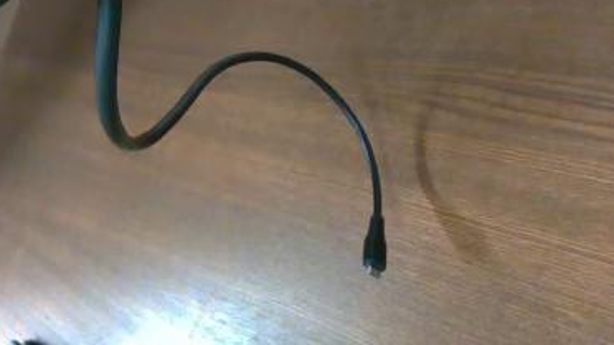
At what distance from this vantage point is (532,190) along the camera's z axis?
0.32 meters

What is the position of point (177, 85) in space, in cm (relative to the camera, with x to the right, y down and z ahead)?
(-13.4, -9.2, 58.8)

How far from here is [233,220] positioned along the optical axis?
0.48 metres

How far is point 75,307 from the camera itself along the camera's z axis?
596mm

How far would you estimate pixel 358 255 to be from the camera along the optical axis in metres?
0.39

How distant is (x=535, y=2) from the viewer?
0.36 m

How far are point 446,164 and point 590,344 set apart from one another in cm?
14.6

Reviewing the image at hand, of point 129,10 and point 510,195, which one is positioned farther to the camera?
point 129,10

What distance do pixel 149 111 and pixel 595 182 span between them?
1.520 ft

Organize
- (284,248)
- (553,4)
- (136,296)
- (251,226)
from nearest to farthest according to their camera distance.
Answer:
1. (553,4)
2. (284,248)
3. (251,226)
4. (136,296)

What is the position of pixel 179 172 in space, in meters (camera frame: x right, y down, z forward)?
(-0.124, 0.001, 0.547)

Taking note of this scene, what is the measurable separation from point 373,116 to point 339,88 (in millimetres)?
47

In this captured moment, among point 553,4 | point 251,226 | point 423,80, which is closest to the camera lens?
point 553,4

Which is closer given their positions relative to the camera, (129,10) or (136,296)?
(136,296)

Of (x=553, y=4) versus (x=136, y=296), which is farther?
(x=136, y=296)

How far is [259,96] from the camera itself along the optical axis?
1.651 ft

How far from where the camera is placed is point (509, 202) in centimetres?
33.0

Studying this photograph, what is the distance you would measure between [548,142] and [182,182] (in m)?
0.35

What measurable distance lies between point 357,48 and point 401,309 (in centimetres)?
21.5

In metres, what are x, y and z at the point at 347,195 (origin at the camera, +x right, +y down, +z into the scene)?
(0.032, 0.018, 0.411)

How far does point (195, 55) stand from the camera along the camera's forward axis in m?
0.58

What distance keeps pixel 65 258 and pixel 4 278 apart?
13.4 cm

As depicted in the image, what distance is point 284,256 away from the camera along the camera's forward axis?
1.426 feet
